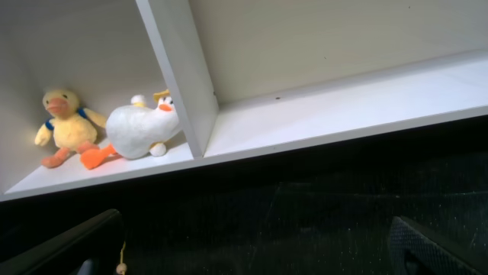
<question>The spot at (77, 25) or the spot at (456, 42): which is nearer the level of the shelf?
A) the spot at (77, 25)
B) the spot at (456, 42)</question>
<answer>B)</answer>
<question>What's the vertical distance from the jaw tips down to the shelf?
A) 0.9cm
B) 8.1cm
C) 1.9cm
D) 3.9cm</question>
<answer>B)</answer>
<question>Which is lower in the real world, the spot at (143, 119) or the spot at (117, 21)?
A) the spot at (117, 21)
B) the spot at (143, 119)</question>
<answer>B)</answer>
